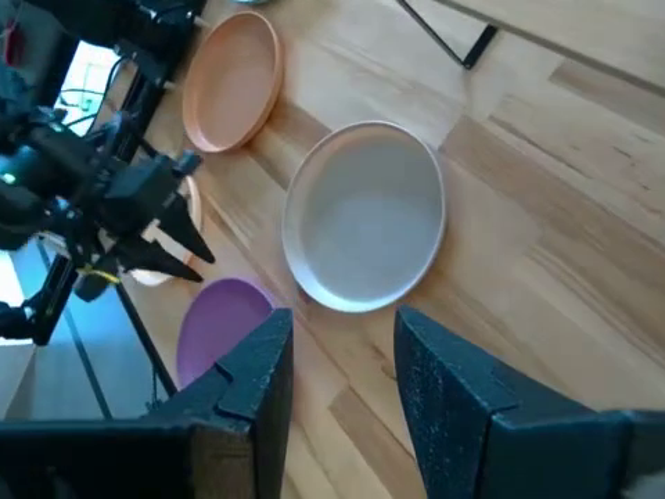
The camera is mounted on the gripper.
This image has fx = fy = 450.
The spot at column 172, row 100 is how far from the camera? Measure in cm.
The spot at column 172, row 100 is at a depth of 69.1 centimetres.
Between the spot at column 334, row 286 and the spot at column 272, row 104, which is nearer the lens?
Comparing how far the spot at column 272, row 104 and the spot at column 334, row 286 are from the camera, the nearer is the spot at column 334, row 286.
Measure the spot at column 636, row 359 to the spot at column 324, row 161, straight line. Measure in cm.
The spot at column 636, row 359 and the spot at column 324, row 161 are 32.2 centimetres apart.
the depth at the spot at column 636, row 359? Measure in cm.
The spot at column 636, row 359 sits 31.7 centimetres from the camera.
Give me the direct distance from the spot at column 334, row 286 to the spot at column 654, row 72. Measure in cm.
The direct distance between the spot at column 334, row 286 and the spot at column 654, row 72 works out to 31.9 centimetres.
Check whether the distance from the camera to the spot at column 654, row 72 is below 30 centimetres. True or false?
True.
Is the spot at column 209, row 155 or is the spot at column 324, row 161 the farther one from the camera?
Ranking the spot at column 209, row 155 and the spot at column 324, row 161 by depth, the farther comes out as the spot at column 209, row 155.
